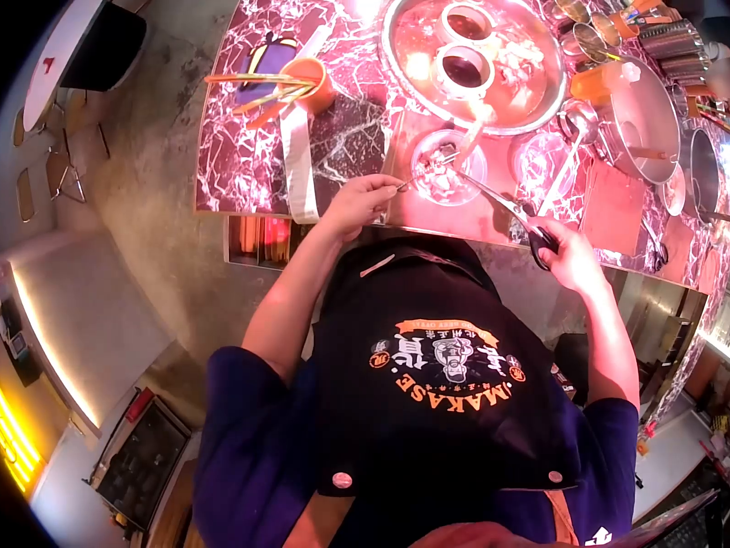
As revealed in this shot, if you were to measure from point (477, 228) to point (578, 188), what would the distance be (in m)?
0.299

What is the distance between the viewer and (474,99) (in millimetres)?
491

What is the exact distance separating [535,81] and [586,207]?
346mm

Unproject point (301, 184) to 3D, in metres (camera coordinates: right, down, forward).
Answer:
(-0.129, -0.177, 0.530)

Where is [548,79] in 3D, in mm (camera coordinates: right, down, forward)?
(440, -500, 459)

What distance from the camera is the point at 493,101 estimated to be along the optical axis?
1.743ft

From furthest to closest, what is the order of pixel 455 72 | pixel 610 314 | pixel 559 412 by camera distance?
pixel 455 72 > pixel 610 314 > pixel 559 412

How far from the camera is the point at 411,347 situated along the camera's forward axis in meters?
0.270

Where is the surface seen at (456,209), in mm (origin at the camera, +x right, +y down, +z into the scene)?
(185, -132, 541)

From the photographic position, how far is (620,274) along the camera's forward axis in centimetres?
135.5

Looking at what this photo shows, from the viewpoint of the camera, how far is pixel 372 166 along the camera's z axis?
1.709 ft

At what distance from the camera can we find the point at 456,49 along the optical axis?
45.6 centimetres

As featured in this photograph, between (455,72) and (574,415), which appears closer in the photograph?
(574,415)

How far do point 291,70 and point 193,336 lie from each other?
1608 millimetres

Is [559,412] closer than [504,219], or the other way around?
[559,412]

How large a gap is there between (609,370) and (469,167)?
436 mm

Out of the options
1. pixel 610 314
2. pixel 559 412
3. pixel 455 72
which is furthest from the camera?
pixel 455 72

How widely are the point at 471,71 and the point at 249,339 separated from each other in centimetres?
70.0

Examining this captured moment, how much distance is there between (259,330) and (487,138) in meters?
0.546

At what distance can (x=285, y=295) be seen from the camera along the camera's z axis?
0.375 m

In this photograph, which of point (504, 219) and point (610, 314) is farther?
point (504, 219)

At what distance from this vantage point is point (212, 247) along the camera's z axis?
4.475 feet

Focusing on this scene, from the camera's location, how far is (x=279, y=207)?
55.4 cm
